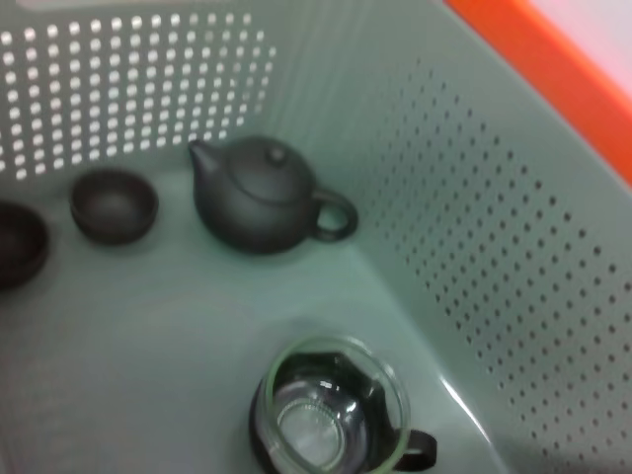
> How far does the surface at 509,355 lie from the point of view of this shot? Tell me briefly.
Its depth is about 33.4 centimetres.
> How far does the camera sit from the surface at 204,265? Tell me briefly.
It's 36.2 centimetres away.
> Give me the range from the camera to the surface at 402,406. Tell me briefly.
Approximately 31.5 centimetres.
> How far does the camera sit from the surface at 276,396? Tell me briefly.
32.0 centimetres.
